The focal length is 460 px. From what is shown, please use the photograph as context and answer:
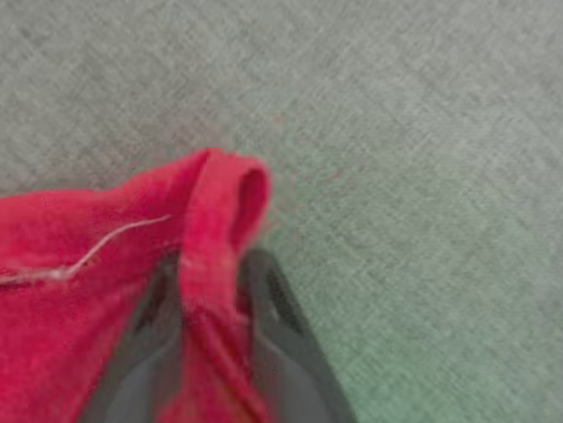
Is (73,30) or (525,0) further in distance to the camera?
(525,0)

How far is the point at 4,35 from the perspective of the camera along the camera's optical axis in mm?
99

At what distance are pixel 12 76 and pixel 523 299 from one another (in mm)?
142

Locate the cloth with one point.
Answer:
(230, 188)

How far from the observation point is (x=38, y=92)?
101 millimetres

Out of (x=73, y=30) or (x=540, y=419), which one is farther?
(x=540, y=419)

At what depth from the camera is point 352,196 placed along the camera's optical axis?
4.78 inches

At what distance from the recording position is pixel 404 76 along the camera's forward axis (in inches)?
4.94

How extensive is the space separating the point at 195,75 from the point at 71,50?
0.101ft

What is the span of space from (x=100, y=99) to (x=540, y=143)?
0.116 metres

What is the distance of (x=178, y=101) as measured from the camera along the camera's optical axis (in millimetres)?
110

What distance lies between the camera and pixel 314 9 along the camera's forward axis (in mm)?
119

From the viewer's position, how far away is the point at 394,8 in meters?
0.124

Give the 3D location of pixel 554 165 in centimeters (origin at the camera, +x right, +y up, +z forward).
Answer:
(7.3, 1.3, 13.6)

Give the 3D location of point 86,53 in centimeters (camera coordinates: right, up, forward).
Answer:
(-4.7, 3.8, 10.4)

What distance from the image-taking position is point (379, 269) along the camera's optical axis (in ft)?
0.396

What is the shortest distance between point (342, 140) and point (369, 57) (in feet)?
0.075

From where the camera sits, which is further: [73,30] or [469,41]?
[469,41]
